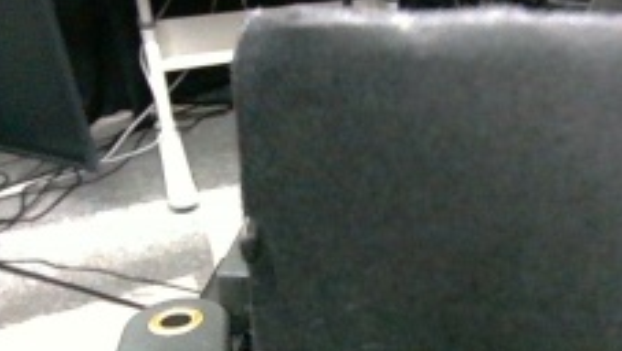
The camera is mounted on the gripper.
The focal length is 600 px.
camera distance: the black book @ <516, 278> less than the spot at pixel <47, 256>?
Yes
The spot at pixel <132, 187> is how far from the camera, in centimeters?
175.3 cm
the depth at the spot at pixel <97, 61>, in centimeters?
175.4 cm
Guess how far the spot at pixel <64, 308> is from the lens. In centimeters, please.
134.7 cm
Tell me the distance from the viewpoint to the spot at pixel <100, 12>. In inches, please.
67.8 in
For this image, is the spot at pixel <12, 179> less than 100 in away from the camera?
Yes
